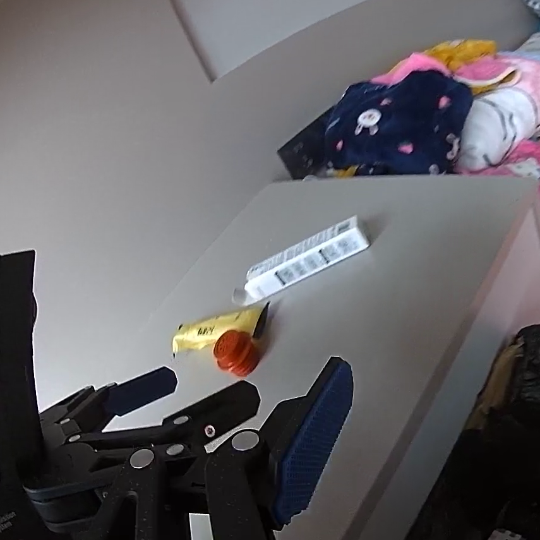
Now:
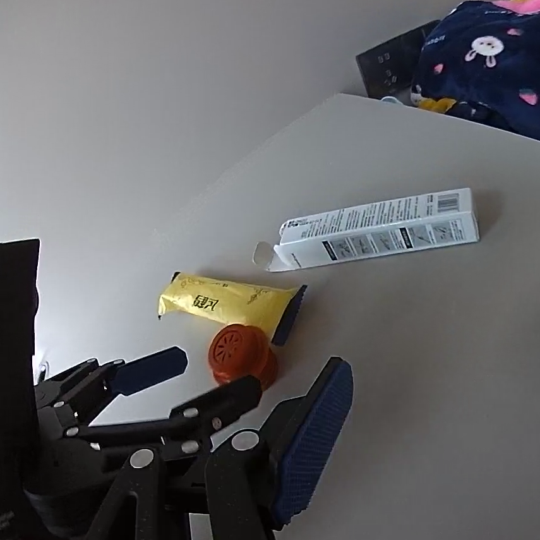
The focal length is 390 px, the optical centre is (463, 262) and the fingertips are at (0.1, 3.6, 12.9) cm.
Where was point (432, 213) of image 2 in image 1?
[335, 236]
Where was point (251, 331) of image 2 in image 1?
[239, 331]
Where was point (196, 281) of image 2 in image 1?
[197, 323]
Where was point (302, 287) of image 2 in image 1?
[266, 303]
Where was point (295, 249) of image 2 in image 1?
[259, 283]
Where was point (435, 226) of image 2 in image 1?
[338, 243]
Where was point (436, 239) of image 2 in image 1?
[341, 252]
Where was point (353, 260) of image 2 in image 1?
[295, 282]
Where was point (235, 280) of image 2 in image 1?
[223, 313]
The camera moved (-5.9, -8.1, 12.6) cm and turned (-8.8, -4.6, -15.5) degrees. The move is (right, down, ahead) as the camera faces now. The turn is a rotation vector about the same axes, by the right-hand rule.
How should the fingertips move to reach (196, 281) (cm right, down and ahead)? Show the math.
In image 1: (197, 323)
Lens distortion: too large to triangulate
Depth by eye ≈ 25.2 cm
Right of the camera ≈ -20.9 cm
Down from the camera ≈ 1.5 cm
Offset = (right, down, depth) − fingertips = (-20.9, 1.5, 25.2) − (0.1, 3.6, 12.9) = (-21.0, -2.1, 12.3) cm
Between the fingers? no
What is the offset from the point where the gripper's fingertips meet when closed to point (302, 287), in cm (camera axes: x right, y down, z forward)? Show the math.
In image 1: (266, 303)
Lens distortion: large, but it mostly cancels out here
Corrected for the turn = (266, 303) rotated by (8.8, 4.6, 15.5) degrees = (307, 195)
Disparity in y = 195 − 287 = -92 px
Pixels from centre = 195 − 262 = -67 px
Depth = (focal length × move down − pixels from centre × move ahead) / disparity = (390 × (-8.1) − (-67) × 12.6) / (-92) = (-3159 − (-844.2)) / (-92) = -2314.8 / (-92) = 25.2 cm
Right of the camera ≈ -11.2 cm
Down from the camera ≈ 1.7 cm
Offset = (right, down, depth) − fingertips = (-11.2, 1.7, 25.2) − (0.1, 3.6, 12.9) = (-11.3, -1.9, 12.3) cm
Between the fingers? no
